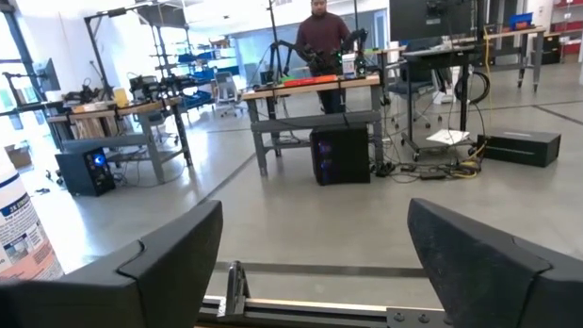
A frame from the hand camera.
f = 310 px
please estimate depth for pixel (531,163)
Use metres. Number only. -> 2.57
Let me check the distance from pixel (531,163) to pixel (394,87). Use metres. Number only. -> 1.47
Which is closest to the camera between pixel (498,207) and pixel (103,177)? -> pixel (498,207)
